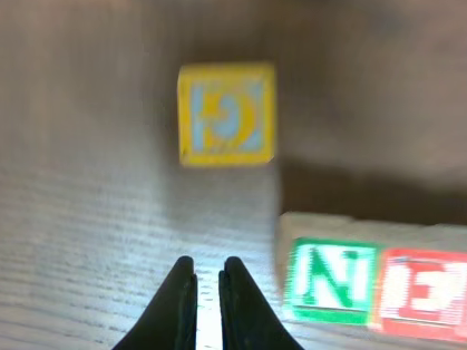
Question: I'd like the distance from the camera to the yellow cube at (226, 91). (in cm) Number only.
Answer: 11.6

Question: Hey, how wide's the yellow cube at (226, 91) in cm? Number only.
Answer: 3.1

